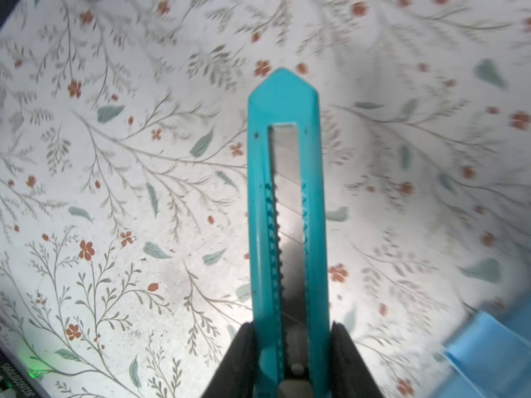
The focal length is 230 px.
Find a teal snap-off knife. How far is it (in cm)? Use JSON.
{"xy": [291, 213], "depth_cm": 7.8}
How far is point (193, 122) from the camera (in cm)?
23.6
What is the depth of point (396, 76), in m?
0.216
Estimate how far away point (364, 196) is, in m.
0.213
